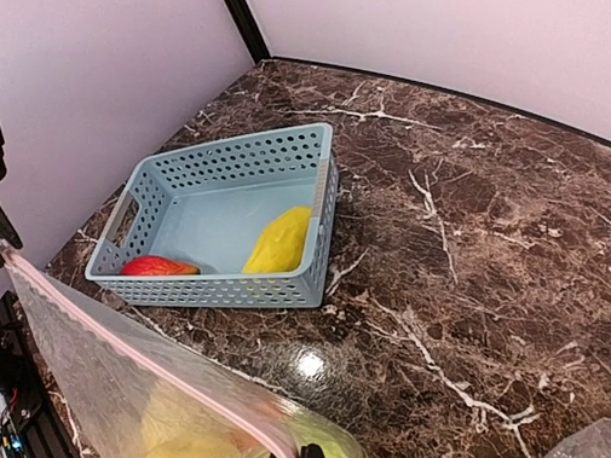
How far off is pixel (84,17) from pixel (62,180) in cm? about 29.4 cm
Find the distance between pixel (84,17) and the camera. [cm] about 58.0 cm
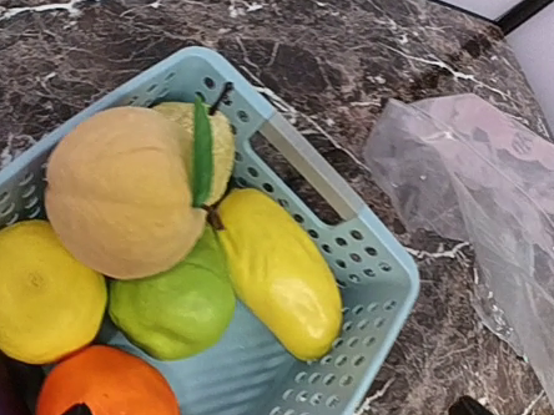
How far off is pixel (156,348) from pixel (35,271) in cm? about 7.7 cm
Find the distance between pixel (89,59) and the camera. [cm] about 29.6 cm
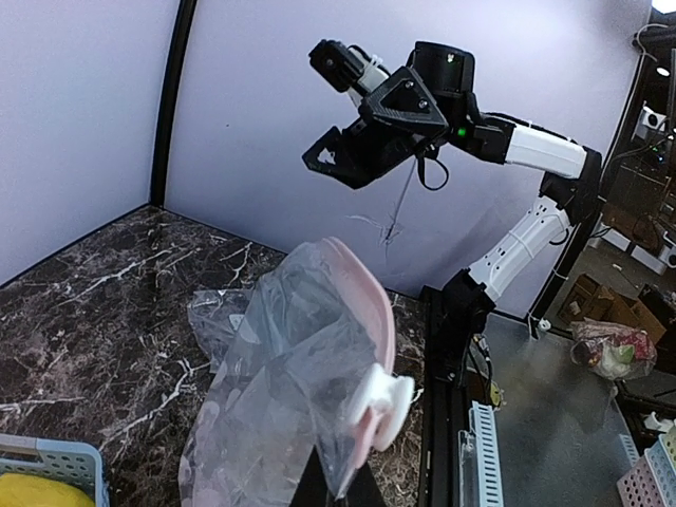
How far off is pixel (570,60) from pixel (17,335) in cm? about 109.1 cm
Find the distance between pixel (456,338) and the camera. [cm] about 59.8 cm
